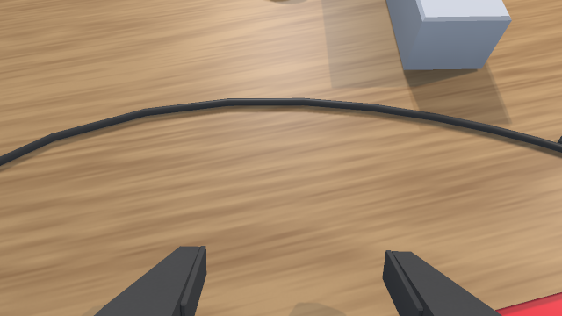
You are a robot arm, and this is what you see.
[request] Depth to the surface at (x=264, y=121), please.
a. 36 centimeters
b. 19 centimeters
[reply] b.
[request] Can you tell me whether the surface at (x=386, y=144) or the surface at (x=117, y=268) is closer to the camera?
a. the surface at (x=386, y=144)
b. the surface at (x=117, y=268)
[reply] b.
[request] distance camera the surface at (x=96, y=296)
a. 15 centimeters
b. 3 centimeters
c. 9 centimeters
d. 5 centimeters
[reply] a.
